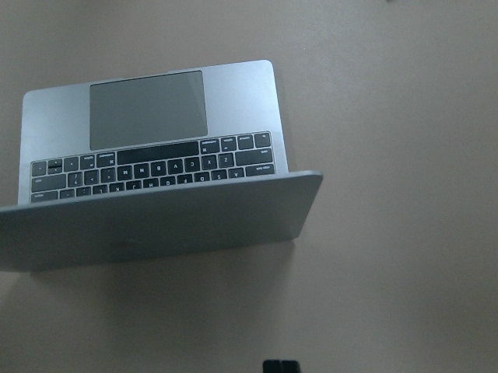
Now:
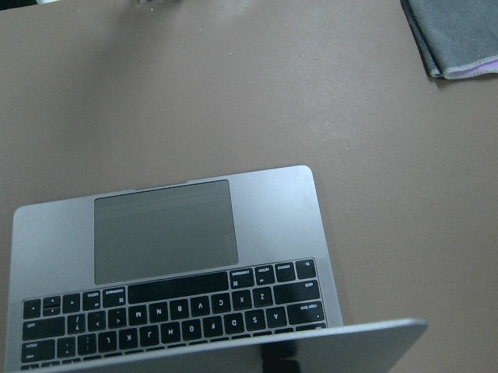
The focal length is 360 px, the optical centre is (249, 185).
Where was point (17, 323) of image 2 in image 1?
[27, 179]
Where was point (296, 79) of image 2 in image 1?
out of view
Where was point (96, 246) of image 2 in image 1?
[91, 121]
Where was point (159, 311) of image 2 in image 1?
[141, 170]
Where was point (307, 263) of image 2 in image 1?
[264, 136]
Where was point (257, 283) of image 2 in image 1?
[222, 150]
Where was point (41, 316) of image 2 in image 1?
[46, 174]
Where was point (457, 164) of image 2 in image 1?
[395, 62]
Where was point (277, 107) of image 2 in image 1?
[247, 14]
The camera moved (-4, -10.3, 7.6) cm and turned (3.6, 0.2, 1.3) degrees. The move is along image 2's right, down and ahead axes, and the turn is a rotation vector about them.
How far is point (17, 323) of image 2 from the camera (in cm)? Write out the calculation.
Same point in image 1: (27, 179)
Lens distortion: small
Without the rotation = (27, 179) rotated by (-3.6, -0.2, -1.3) degrees = (25, 207)
Parallax in y = 207 - 323 = -116 px
Pixels from centre = 207 - 185 = 22 px
Depth = (focal length · move down - pixels from centre · move ahead) / parallax = (360 · (-10.3) - 22 · 7.6) / (-116) = (-3708 - 167.2) / (-116) = -3875.2 / (-116) = 33.4 cm
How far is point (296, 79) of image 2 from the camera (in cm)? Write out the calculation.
Same point in image 1: out of view, so can't triangulate
Depth by eye ≈ 40.2 cm
